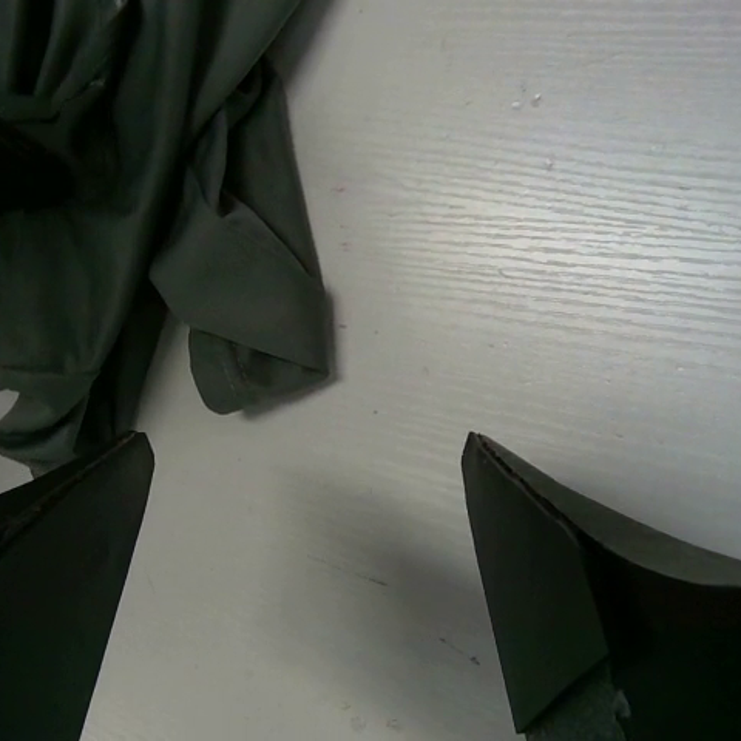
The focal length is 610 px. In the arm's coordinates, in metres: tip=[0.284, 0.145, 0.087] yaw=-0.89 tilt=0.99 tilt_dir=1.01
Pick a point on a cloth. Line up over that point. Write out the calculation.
Cloth: pixel (155, 93)
Spot straight below the gripper: (411, 431)
Error right in the picture ≈ -0.081 m
Error up in the picture ≈ 0.122 m
Picture right, in the arm's axes = (cos(yaw), sin(yaw)) = (cos(-0.89), sin(-0.89)) = (0.629, -0.777)
Picture up, in the arm's axes = (-sin(yaw), cos(yaw)) = (0.777, 0.629)
Move = error right · picture right + error up · picture up = -0.081 · (0.629, -0.777) + 0.122 · (0.777, 0.629) = (0.044, 0.140) m
New position = tip + move = (0.284, 0.145) + (0.044, 0.140) = (0.328, 0.285) m
Length of the move = √(0.044² + 0.140²) = 0.147 m
Lined up already (within 0.02 m)? 0.147 ≥ 0.02, so no
